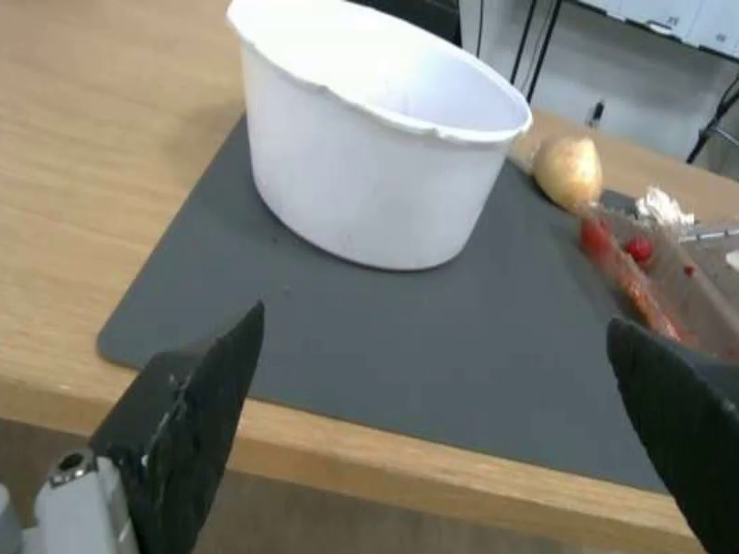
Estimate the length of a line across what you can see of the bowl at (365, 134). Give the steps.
Actual size ~ 17.9 cm
Endpoints: (242, 68), (486, 200)
Apparent size = sqrt((486 - 242)**2 + (200 - 68)**2) = 277 px
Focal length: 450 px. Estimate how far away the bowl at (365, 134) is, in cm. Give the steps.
Depth = focal length * actual size / apparent size = 450 * 17.9 / 277 = 29.1 cm
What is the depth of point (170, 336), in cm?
23.4
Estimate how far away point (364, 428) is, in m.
0.237
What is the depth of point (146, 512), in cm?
7.5
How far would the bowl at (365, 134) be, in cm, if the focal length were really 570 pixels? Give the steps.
Depth = focal length * actual size / apparent size = 570 * 17.9 / 277 = 36.8 cm
